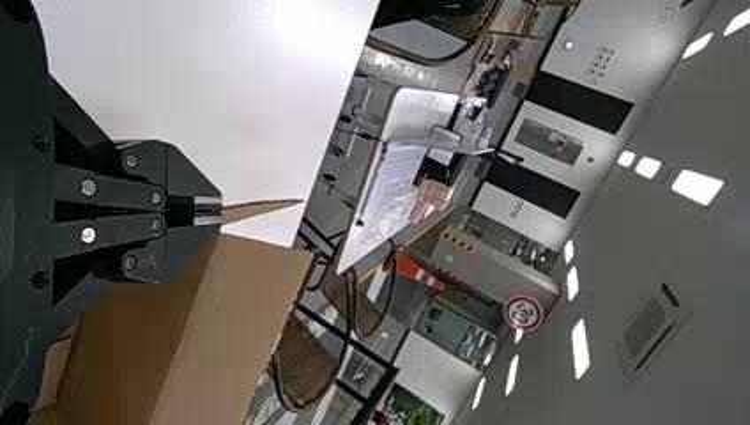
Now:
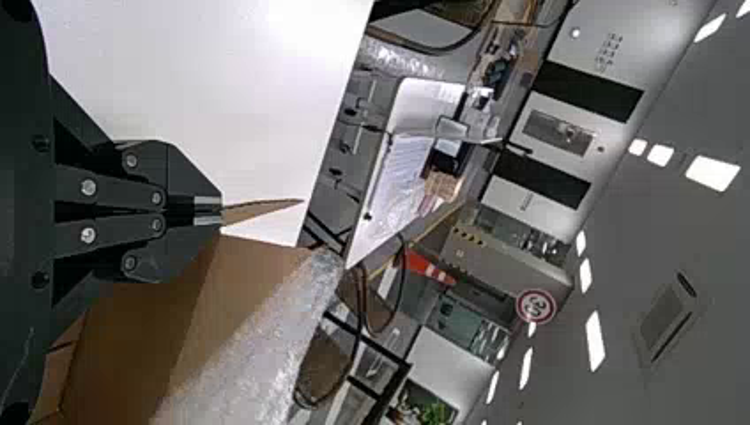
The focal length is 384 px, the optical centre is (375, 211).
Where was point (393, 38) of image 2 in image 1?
[390, 48]
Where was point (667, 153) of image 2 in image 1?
[655, 165]
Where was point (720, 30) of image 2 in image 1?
[707, 48]
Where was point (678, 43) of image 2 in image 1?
[667, 59]
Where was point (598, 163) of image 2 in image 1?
[588, 173]
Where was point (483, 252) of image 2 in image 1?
[473, 257]
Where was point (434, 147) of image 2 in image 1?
[427, 156]
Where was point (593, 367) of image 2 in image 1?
[578, 375]
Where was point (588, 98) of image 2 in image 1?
[579, 109]
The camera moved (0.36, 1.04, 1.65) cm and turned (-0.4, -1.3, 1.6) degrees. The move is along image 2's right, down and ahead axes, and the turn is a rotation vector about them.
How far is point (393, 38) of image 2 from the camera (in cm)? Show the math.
Match in image 1: (390, 48)
Lens distortion: small
Without the rotation = (390, 48) rotated by (0.4, 1.3, -1.6) degrees = (394, 44)
Parallax in y = 44 - 38 = 6 px, too small to triangulate
Estimated depth ~ 100.3 cm
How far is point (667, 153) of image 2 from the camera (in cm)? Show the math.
Match in image 1: (655, 165)
Lens distortion: small
Without the rotation = (655, 165) rotated by (0.4, 1.3, -1.6) degrees = (667, 153)
Parallax in x = 667 - 667 = 0 px, too small to triangulate
Estimated depth ~ 590.2 cm
